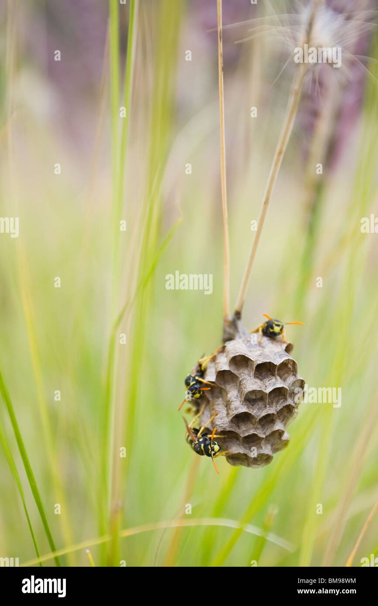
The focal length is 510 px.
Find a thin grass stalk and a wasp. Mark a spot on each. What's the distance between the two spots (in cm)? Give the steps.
Thin grass stalk: pixel (168, 525), depth ≈ 12.6 cm
Wasp: pixel (204, 439), depth ≈ 11.0 cm
Difference in the image plane ≈ 2.7 cm
Depth difference = 12.6 - 11.0 = 1.6 cm
Total distance = sqrt(difference in the image plane^2 + depth difference^2) = sqrt(2.7^2 + 1.6^2) = 3.1 cm
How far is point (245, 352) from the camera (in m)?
0.110
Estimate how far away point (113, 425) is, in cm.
13.5
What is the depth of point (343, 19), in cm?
13.8
